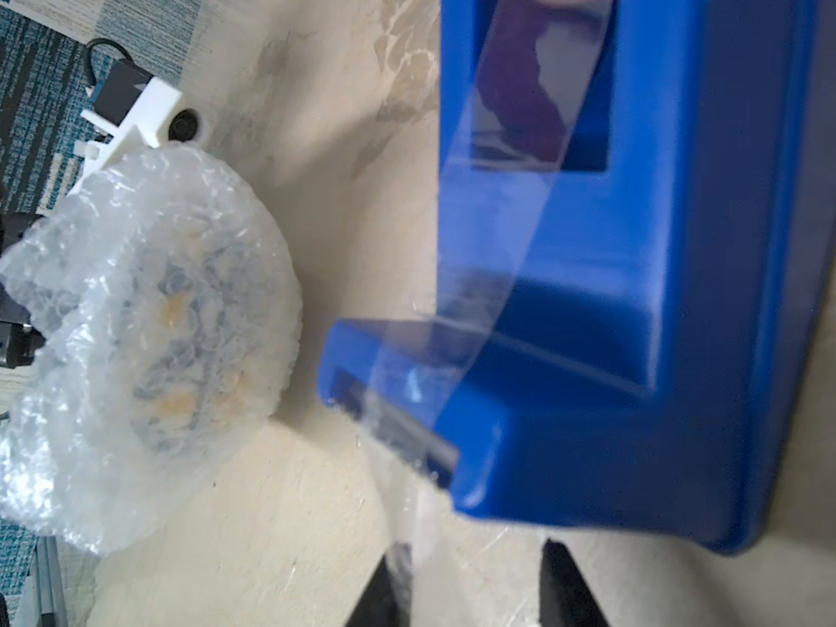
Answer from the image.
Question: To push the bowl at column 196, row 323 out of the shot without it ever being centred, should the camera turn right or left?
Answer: Right

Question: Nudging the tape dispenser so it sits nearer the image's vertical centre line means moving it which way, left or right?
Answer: Left

